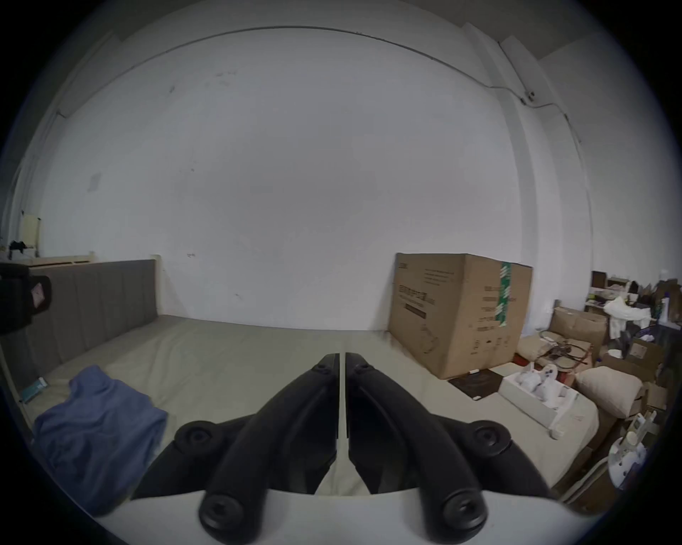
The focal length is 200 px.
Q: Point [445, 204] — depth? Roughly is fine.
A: Approximately 48 inches
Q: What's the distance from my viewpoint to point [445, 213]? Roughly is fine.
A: Approximately 49 inches
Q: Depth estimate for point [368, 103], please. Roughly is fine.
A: Approximately 42 inches
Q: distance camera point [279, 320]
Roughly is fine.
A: Approximately 45 inches
